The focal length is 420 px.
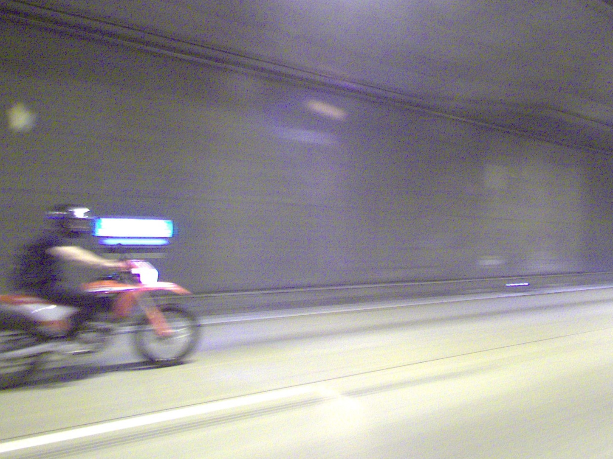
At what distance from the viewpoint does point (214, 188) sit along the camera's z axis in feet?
29.2

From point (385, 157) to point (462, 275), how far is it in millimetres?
4340

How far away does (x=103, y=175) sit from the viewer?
799 centimetres

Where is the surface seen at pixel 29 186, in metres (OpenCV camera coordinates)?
(-4.66, -0.70, 7.49)

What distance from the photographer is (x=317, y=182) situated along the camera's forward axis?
9.95 m

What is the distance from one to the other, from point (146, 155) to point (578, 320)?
860 cm

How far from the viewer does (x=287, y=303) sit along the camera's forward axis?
337 inches

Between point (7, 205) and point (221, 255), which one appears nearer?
point (7, 205)

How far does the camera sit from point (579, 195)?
1503 cm

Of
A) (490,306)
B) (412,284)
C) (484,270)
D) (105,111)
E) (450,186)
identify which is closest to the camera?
(105,111)

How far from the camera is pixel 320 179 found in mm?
9971

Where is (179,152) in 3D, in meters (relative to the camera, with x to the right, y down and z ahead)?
(-2.49, -1.48, 8.55)

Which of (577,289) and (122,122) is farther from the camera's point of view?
(577,289)

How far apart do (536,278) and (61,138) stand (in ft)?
42.7

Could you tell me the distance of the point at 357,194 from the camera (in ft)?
34.4

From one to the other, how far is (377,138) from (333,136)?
1282 mm

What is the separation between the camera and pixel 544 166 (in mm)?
13978

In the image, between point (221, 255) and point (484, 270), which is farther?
point (484, 270)

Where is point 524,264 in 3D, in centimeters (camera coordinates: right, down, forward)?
(737, 113, 1363)

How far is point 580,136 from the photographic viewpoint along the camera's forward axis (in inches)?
585

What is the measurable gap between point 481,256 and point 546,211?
365 centimetres

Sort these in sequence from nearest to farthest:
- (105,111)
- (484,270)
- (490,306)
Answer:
(105,111) < (490,306) < (484,270)

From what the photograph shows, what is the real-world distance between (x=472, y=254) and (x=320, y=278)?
5.31 meters
